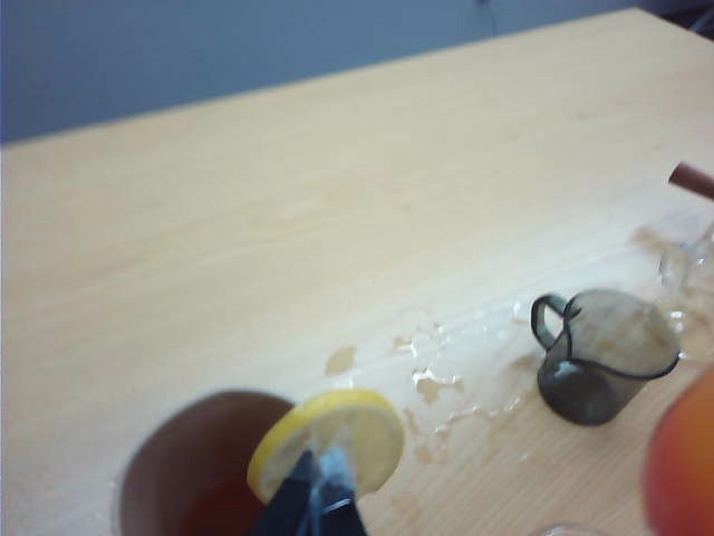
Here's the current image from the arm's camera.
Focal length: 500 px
For pixel [347, 418] versus the paper cup at [195, 469], the deeper object is the paper cup at [195, 469].
For the lemon slice at [327, 441] versus pixel [671, 58], closer to the camera is the lemon slice at [327, 441].
The range from the camera to pixel [659, 453] is 13.4 cm.
